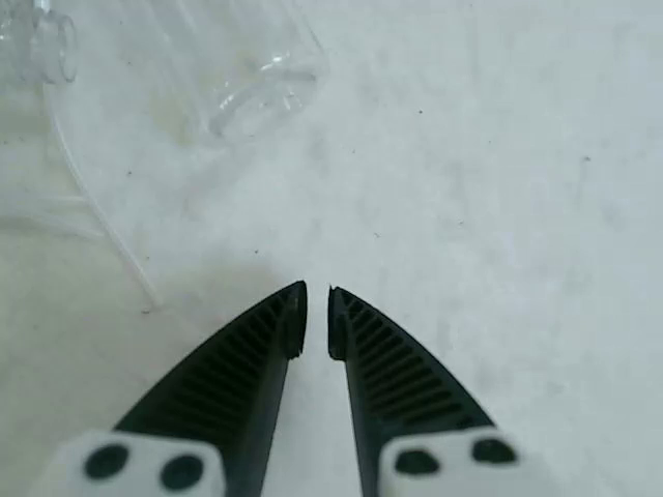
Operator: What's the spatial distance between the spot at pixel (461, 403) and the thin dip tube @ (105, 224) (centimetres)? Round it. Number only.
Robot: 12
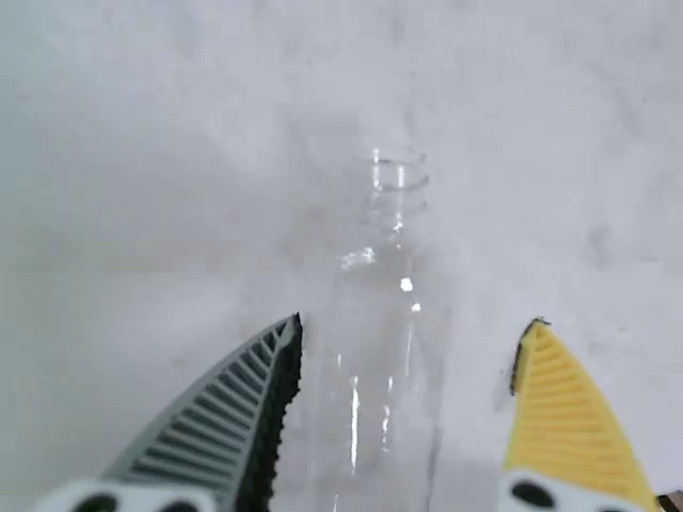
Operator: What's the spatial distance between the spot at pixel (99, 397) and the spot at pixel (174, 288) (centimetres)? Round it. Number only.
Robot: 5
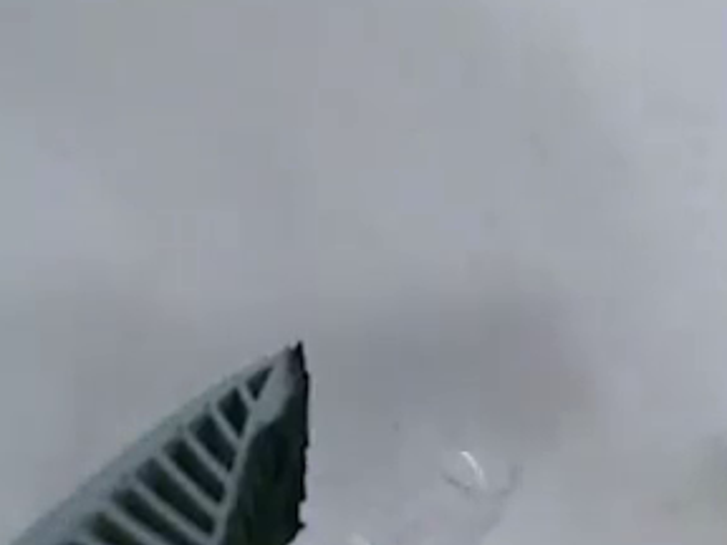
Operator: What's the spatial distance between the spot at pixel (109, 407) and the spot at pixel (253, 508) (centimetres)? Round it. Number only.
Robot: 6
